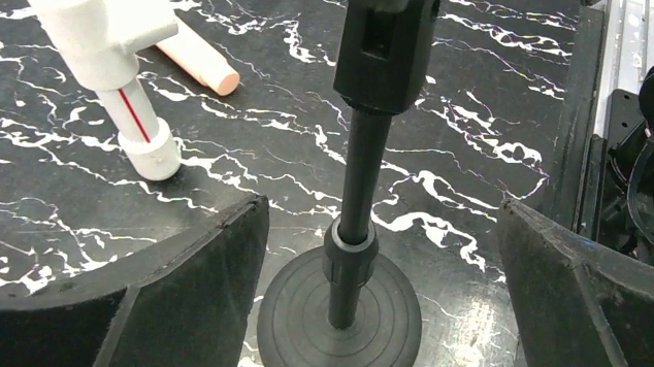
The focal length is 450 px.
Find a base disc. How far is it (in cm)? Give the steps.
Location: (324, 361)
Edges: (258, 322), (421, 322)
Size in pixels = 421 - 258 = 163 px
Actual size ~ 11.1 cm
Depth = focal length * actual size / size in pixels = 450 * 11.1 / 163 = 30.6 cm
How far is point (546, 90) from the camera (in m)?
0.459
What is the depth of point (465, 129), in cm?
41.6
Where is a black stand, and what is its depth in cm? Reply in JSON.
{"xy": [339, 313], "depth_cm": 24.9}
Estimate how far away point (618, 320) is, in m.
0.072
